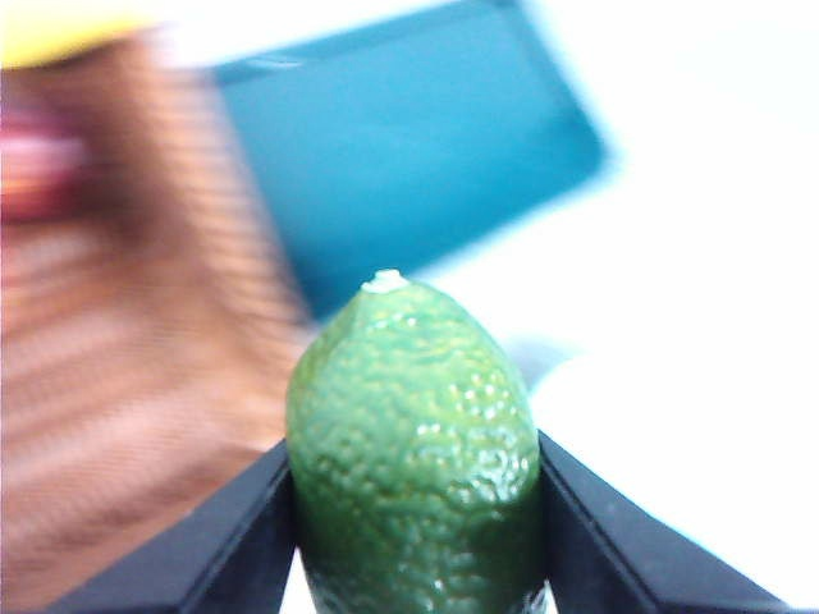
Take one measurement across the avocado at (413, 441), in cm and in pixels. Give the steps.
Real size ≈ 4.4 cm
Endpoints: (287, 441), (538, 441)
Size in pixels = 538 − 287 = 251 px
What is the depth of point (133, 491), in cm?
26.5
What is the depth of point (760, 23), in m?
0.492
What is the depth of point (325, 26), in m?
0.363
